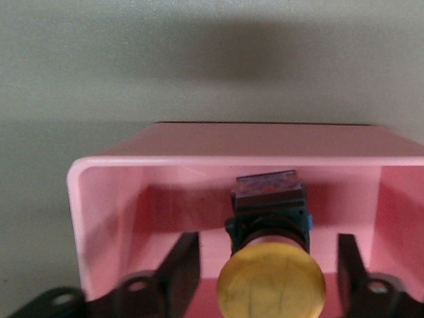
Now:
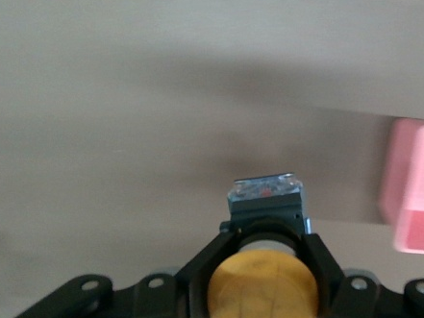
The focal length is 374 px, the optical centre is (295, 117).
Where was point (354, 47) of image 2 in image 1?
[26, 2]
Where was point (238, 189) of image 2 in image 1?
moved
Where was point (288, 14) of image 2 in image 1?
out of view
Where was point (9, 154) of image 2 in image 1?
out of view
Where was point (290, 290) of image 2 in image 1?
moved
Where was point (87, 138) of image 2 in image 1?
out of view
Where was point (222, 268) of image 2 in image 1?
on the gripper
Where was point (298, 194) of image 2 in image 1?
moved
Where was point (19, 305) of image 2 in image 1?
out of view
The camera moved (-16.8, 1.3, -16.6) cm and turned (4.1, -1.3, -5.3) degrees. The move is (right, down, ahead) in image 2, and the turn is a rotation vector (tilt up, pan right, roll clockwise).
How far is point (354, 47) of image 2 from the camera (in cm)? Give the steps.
In image 1: (26, 2)
Lens distortion: small
Corrected for the turn = (26, 2) rotated by (-4.1, 1.3, 5.3) degrees = (54, 9)
Shift in x = 54 - 354 = -300 px
Pixels from centre = 54 - 295 = -241 px
Depth = (focal length * move right - pixels from centre * move ahead) / shift = (374 * (-16.8) - (-241) * (-16.6)) / (-300) = (-6283.2 - 4000.6) / (-300) = -10283.8 / (-300) = 34.3 cm
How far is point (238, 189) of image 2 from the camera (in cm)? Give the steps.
In image 1: it moved, so can't triangulate
Depth ≈ 18.1 cm
